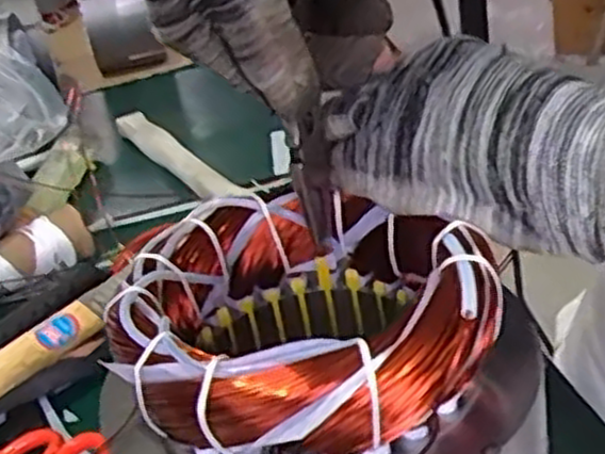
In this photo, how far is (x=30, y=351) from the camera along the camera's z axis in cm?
50.7

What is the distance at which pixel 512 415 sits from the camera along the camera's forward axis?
29.5cm

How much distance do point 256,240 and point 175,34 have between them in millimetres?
97

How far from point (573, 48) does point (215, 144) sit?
83.47 inches

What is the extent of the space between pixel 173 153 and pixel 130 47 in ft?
1.28

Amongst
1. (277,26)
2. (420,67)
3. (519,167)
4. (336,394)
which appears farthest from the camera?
(420,67)

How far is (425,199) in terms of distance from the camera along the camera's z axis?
28.7 cm

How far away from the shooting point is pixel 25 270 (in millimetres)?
631

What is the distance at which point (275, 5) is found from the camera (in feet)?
0.83

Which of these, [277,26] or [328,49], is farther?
[328,49]

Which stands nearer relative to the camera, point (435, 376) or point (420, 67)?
point (435, 376)

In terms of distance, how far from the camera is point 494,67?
0.30 metres

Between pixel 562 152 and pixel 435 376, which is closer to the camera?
pixel 435 376

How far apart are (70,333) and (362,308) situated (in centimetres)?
25.5

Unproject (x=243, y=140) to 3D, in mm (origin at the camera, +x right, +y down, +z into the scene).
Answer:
(-68, -99, 928)

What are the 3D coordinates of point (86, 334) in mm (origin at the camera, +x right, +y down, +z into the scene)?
(-141, 70, 531)

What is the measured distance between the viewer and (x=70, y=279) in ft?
2.06

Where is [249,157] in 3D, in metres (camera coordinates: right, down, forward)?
(-0.059, -0.077, 0.903)

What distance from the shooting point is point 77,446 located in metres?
0.46

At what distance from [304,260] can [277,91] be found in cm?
9.1

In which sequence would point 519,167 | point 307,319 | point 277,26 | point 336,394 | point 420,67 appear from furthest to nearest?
1. point 307,319
2. point 420,67
3. point 519,167
4. point 277,26
5. point 336,394

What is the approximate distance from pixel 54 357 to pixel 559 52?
2.55m

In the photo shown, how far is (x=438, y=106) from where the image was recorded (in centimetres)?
29.5
